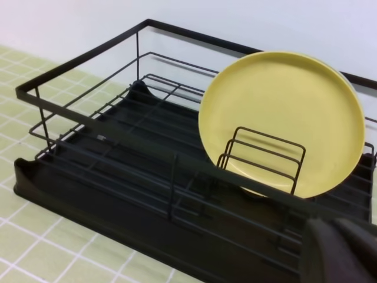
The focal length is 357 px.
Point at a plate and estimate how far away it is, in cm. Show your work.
Position in the image: (282, 122)
Opposite edges: (206, 90), (362, 148)
Apparent span = sqrt((362 - 206)^2 + (148 - 90)^2) = 166 px
Physical span: about 18.6 cm
Distance = focal length * physical span / apparent span = 357 * 18.6 / 166 = 40.0 cm
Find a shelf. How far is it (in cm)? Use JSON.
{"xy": [112, 171], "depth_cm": 47.3}
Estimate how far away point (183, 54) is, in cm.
63.0
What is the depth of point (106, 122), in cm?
57.0
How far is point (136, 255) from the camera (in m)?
0.38
